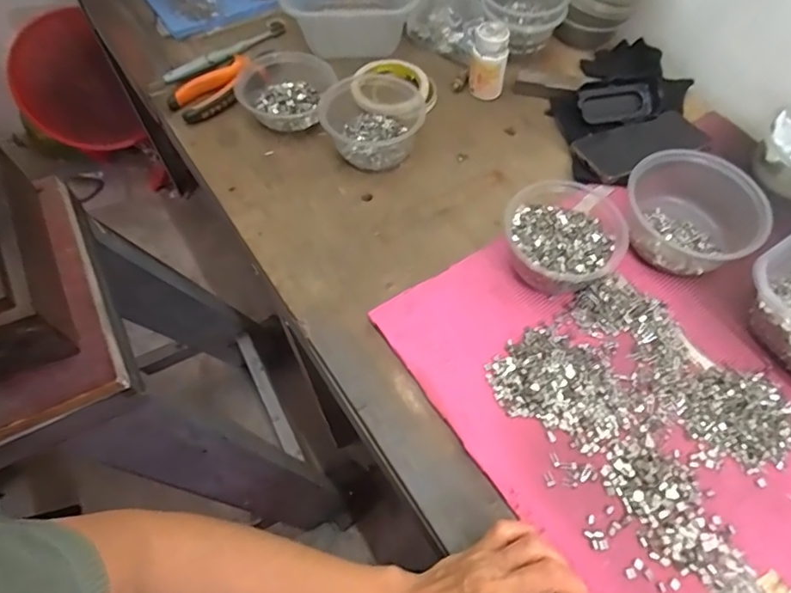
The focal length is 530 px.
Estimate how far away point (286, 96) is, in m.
0.62
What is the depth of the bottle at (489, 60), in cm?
66.1
